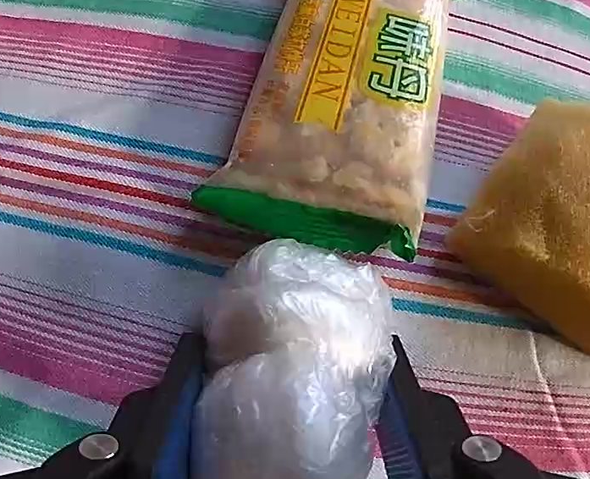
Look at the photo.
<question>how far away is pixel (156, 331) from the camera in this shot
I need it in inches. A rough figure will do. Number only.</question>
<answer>5</answer>
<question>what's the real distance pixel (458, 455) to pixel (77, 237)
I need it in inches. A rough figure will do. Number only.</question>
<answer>4</answer>
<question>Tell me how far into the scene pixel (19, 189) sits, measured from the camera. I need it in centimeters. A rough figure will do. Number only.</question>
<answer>13</answer>
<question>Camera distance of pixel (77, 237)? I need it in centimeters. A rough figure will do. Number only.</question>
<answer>13</answer>
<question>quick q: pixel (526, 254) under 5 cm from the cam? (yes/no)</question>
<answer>No.</answer>
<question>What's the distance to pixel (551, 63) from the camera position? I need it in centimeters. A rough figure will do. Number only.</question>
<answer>17</answer>
